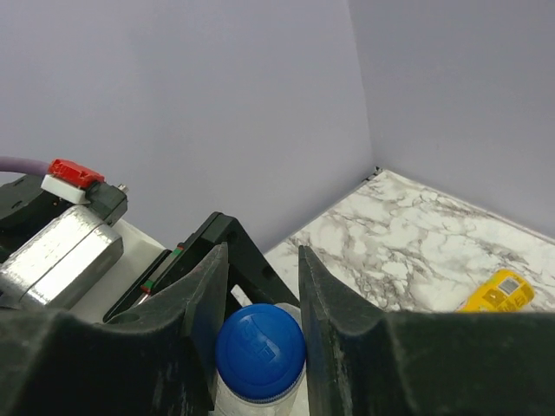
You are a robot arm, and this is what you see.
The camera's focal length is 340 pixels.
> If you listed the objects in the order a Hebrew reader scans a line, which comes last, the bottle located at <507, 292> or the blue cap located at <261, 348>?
The blue cap
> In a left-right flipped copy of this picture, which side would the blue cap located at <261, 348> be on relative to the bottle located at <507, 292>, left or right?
Right
